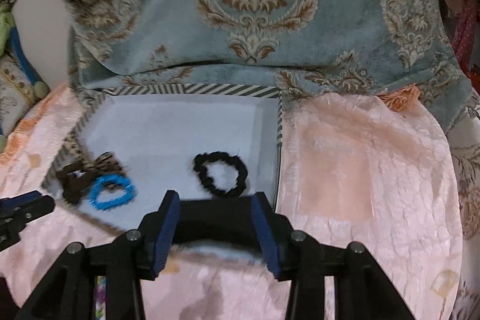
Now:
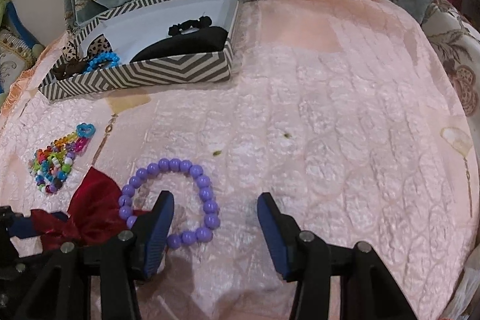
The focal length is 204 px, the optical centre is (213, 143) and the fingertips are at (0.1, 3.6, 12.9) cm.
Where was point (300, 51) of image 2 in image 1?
[335, 225]
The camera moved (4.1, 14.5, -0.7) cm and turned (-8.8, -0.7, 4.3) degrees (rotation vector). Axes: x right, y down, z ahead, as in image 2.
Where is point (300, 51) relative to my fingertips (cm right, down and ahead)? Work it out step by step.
Match in image 1: (335, 225)
Lens distortion: too large to triangulate
Estimated depth ≈ 18.8 cm
Right of the camera ≈ 9.3 cm
Down from the camera ≈ -9.8 cm
Offset = (right, down, depth) - fingertips = (9.3, -9.8, 18.8) - (0.1, 3.6, 12.9) = (9.2, -13.4, 5.9) cm
Would the fingertips close on that exact spot? no
